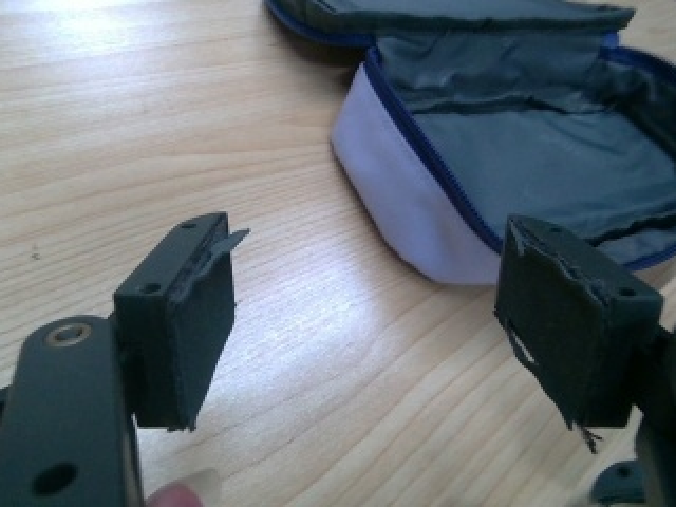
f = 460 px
Can you tell me which is farther away, the surface at (546, 482) or the surface at (406, 62)? Use a full sentence.
Of the surface at (546, 482) and the surface at (406, 62), the one farther from the camera is the surface at (406, 62).

Depth reading at the pouch at (543, 159)? Round it. Use a full sentence.
In camera coordinates, the pouch at (543, 159) has a depth of 24 centimetres.

If I'm looking through this camera, how far away is the surface at (263, 284)? Round it. Use a full sentence.
From where the picture was taken, the surface at (263, 284) is about 17 centimetres away.

is the surface at (505, 142) more distant from the lens than the surface at (248, 402)
Answer yes or no.
yes

